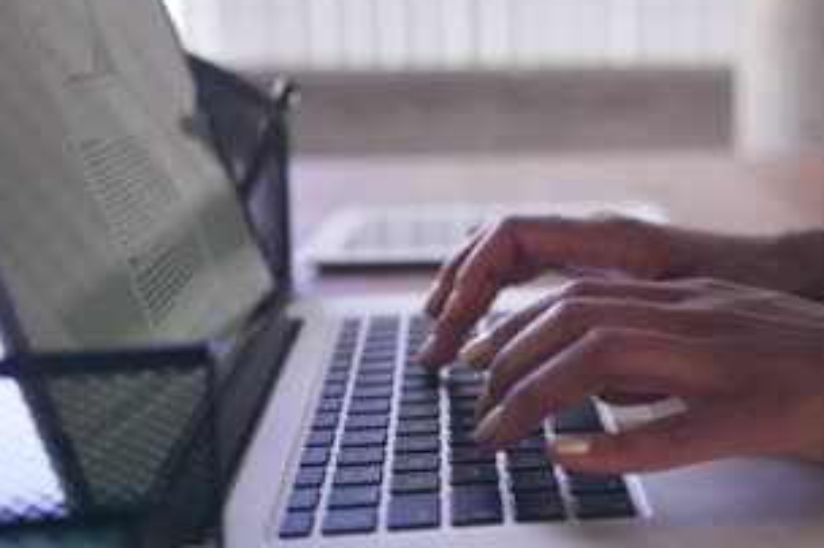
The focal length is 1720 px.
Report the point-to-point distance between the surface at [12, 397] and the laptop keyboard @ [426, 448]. ~151 millimeters
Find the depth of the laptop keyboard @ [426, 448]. ~571 millimeters
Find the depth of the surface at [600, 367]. ~541 millimeters
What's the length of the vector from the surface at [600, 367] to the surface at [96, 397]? ~156 millimeters
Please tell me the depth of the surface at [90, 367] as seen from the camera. ~457 millimeters
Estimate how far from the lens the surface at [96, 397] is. ~462 millimeters
